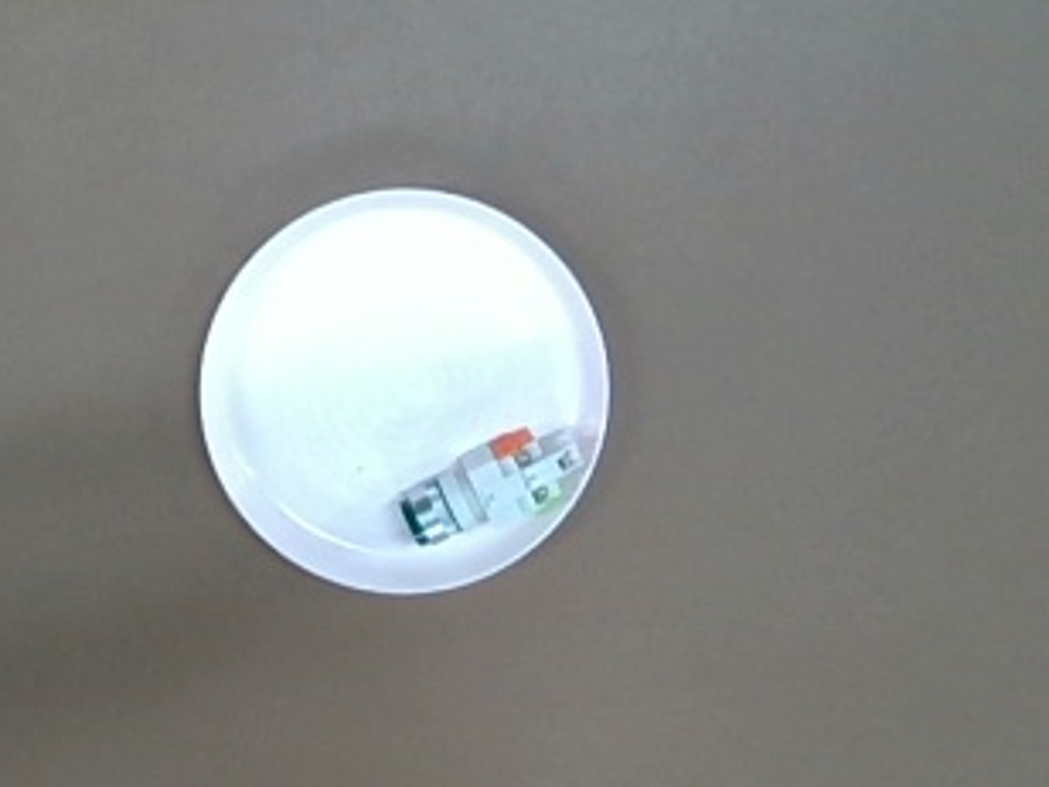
Tell me if the white plate would slide into a 10 cm opening without touching the sides. (Y/N)
=> N
Guess how far the white plate is from the lens. Report lengths in centimetres. Round it.
=> around 60 cm
